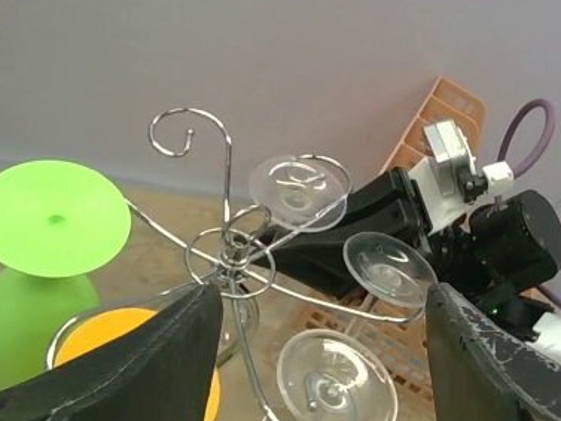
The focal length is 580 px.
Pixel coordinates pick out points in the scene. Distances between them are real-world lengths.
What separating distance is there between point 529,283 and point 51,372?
1.339 feet

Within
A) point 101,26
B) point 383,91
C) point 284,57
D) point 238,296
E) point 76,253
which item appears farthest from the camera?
point 383,91

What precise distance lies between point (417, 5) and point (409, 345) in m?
0.436

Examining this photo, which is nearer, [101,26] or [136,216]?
[101,26]

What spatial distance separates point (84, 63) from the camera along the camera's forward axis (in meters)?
0.735

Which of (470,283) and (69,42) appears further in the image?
(69,42)

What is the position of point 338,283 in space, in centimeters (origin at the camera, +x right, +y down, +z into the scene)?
(4.4, 5.4, 43.0)

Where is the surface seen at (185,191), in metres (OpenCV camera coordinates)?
(-0.137, -0.029, 0.877)

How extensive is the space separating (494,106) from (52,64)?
629 millimetres

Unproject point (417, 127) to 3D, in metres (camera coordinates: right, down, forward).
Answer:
(0.166, -0.101, 0.687)

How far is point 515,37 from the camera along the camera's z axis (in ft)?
2.597

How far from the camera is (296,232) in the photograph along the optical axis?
1.269 ft

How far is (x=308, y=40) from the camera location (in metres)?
0.753

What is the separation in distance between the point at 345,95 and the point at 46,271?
1.954 feet

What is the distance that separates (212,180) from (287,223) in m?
0.531

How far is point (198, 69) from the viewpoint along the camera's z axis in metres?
0.761

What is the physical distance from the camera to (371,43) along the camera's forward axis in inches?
30.26

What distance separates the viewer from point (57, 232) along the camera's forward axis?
31.6 cm

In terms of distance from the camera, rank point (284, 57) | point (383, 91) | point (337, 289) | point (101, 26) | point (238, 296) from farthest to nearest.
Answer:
point (383, 91)
point (284, 57)
point (101, 26)
point (337, 289)
point (238, 296)

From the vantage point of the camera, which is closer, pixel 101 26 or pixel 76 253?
pixel 76 253

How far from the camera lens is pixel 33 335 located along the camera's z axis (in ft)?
1.146

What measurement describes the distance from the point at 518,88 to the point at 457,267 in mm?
521

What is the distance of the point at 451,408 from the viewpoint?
10.9 centimetres
